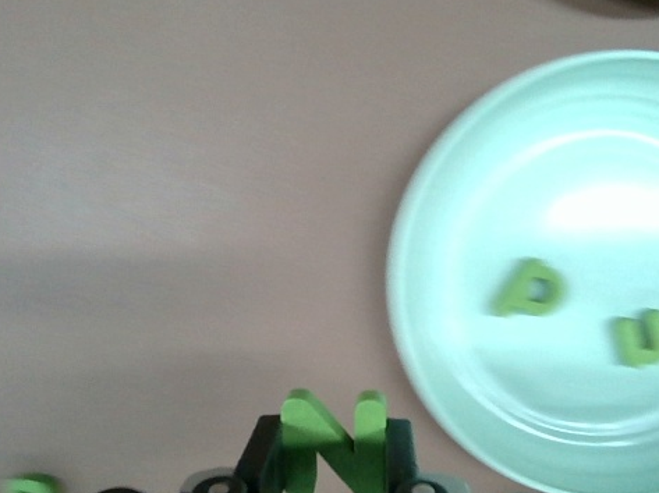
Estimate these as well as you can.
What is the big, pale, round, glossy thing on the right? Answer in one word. Plate
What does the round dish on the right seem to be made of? It looks like it's made of smooth, shiny plastic.
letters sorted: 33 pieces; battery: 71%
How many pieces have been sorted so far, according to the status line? The status line says 33 pieces have been sorted.
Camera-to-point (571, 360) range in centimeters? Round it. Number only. 25
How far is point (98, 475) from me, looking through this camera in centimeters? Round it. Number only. 28
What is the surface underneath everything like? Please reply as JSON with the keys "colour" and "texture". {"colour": "greyish brown", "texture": "smooth"}
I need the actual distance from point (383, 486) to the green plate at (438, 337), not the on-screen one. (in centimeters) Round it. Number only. 11
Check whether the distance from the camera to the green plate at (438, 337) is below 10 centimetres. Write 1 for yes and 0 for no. 0
